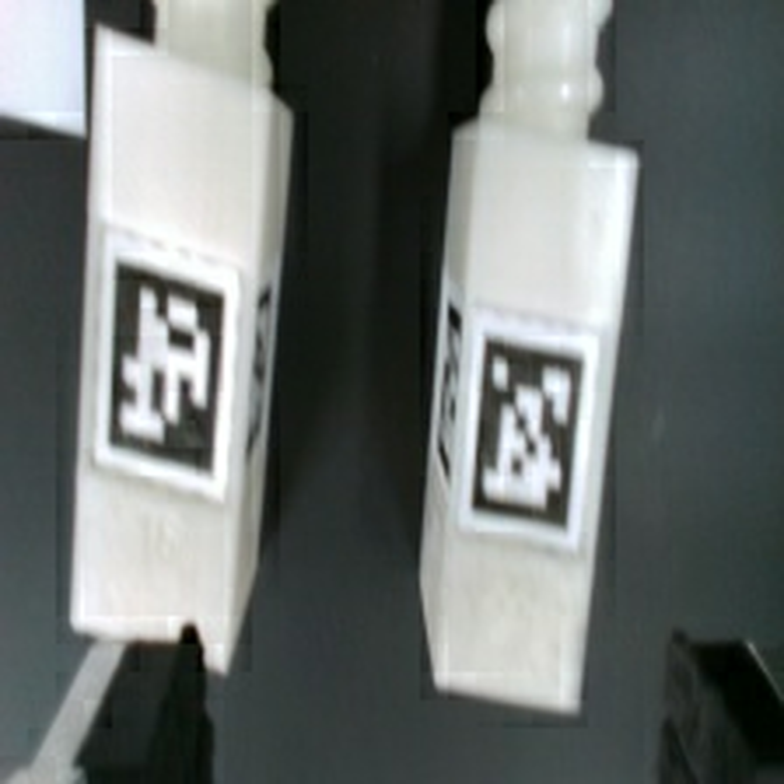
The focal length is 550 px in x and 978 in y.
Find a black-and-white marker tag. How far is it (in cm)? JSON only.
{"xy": [166, 316], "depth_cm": 10.0}
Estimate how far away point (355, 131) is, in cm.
12.7
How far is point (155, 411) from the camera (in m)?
0.102
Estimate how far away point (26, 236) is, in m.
0.127
